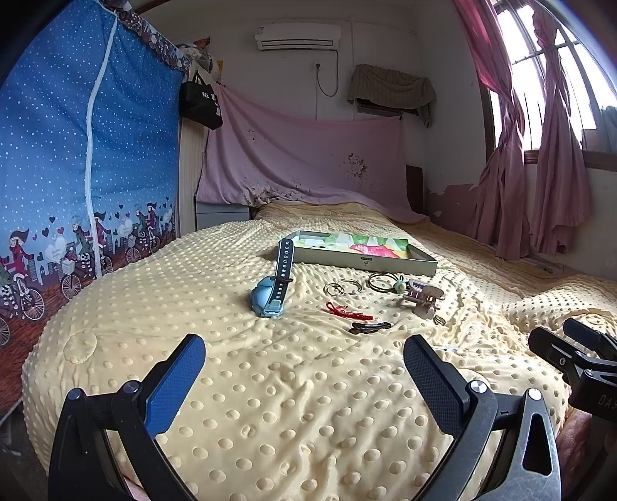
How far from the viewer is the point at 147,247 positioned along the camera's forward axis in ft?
3.077

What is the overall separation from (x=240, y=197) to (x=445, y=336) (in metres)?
1.539

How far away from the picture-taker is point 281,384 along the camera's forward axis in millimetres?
192

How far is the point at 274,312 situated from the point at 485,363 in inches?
10.31

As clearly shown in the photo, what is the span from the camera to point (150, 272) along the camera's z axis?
1.138 ft

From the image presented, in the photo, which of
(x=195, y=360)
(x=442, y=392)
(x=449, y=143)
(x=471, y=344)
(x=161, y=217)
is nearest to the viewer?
(x=442, y=392)

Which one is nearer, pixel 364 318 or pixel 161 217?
pixel 364 318

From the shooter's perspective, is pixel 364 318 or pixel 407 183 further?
pixel 407 183

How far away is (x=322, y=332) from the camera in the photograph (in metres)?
0.262

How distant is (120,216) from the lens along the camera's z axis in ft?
2.414

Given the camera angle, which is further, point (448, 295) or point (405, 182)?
point (405, 182)

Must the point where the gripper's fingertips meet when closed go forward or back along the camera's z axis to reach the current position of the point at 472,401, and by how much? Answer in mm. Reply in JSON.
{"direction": "back", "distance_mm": 76}

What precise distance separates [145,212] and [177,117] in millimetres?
672

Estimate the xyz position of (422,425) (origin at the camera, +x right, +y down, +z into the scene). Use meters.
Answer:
(0.088, 0.118, 0.133)

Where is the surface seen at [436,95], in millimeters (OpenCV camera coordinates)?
(1156, -1516, 1420)

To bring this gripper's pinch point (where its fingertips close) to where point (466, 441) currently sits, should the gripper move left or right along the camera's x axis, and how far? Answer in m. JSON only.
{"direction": "right", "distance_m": 0.044}

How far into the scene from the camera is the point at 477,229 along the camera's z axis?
109.7 cm

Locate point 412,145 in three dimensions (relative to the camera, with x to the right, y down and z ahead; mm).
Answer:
(986, -1129, 1803)

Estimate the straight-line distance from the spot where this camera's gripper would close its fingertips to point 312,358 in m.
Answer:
0.107

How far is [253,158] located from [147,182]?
0.971 metres

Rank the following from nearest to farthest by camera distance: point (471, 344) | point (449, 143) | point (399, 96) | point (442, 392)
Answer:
1. point (442, 392)
2. point (471, 344)
3. point (449, 143)
4. point (399, 96)

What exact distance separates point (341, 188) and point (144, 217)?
4.821ft

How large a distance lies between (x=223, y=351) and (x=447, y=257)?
95.5cm

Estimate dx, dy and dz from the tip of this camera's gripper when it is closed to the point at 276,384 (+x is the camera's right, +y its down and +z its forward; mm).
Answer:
(-25, 68, 61)

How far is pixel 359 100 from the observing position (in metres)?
1.693

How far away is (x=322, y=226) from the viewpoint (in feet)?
3.365

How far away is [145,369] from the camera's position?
0.161 metres
